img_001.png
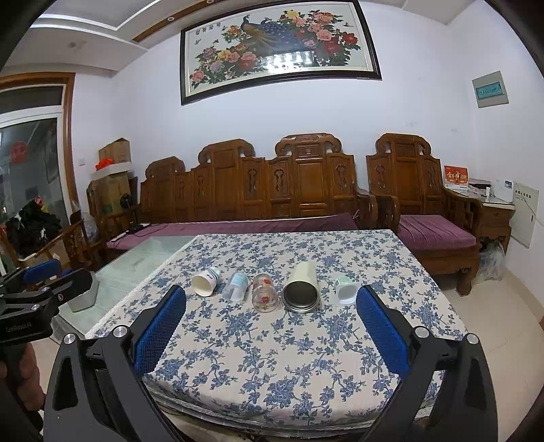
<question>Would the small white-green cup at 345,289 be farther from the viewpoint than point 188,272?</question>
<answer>No.</answer>
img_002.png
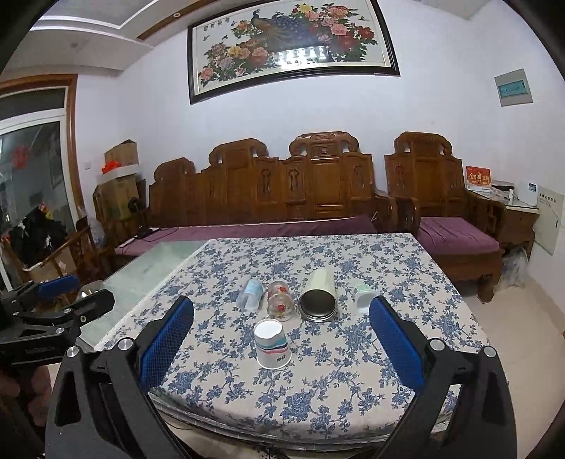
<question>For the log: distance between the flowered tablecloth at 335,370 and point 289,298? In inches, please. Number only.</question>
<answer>8.1</answer>
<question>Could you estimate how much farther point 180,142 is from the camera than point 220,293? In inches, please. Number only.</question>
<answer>44.7</answer>
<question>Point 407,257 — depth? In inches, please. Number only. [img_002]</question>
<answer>27.1</answer>
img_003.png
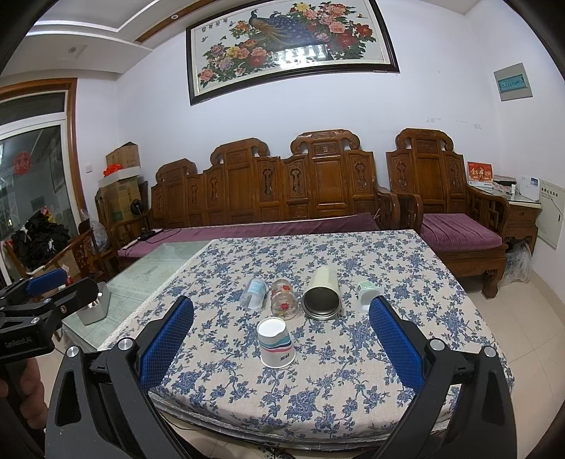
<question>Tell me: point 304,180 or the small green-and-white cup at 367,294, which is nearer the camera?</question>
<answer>small green-and-white cup at 367,294</answer>
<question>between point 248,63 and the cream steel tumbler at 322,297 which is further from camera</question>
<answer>point 248,63</answer>
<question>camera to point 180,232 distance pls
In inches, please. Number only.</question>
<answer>68.9</answer>
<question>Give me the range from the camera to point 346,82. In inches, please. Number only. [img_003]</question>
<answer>51.1</answer>
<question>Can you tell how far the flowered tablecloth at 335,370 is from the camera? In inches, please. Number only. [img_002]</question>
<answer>13.4</answer>
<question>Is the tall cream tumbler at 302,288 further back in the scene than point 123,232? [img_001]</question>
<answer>No.</answer>
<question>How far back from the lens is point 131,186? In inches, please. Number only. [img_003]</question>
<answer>71.2</answer>
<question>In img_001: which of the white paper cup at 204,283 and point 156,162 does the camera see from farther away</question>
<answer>point 156,162</answer>
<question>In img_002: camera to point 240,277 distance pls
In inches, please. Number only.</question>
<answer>28.0</answer>
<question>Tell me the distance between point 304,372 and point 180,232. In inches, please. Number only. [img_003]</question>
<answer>67.0</answer>
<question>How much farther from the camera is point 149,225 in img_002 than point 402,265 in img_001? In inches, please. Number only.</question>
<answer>55.5</answer>
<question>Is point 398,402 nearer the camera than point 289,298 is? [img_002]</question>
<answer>Yes.</answer>
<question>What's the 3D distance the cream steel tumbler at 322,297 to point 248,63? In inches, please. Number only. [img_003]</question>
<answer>73.6</answer>
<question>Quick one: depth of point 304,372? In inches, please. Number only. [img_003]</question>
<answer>13.6</answer>
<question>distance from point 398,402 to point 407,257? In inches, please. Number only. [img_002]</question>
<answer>21.8</answer>
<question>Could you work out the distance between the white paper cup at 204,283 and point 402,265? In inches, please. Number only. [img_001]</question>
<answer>24.7</answer>
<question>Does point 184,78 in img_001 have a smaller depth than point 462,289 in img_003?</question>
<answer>No.</answer>
